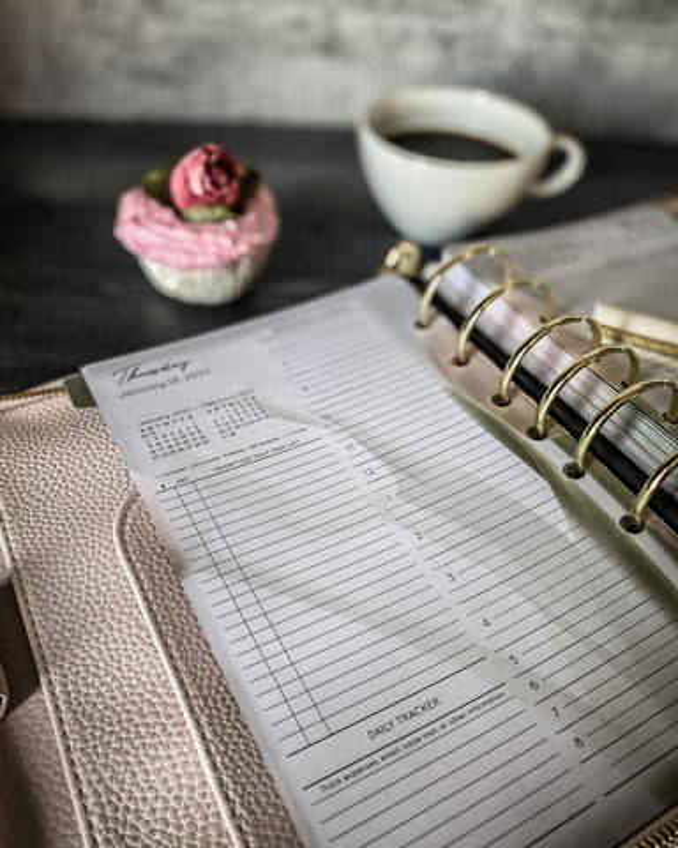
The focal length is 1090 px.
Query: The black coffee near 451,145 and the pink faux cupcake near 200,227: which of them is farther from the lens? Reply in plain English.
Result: Between the black coffee near 451,145 and the pink faux cupcake near 200,227, the more distant from the lens is the black coffee.
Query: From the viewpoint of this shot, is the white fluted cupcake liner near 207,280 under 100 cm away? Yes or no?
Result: yes
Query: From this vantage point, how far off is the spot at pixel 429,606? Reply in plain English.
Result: Relative to the camera, the spot at pixel 429,606 sits at a depth of 36.9 cm.
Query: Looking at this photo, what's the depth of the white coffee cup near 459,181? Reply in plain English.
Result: The white coffee cup near 459,181 has a depth from the camera of 51.0 cm.
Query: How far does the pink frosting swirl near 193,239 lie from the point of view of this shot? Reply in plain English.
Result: The pink frosting swirl near 193,239 appears at a camera distance of 47.1 cm.
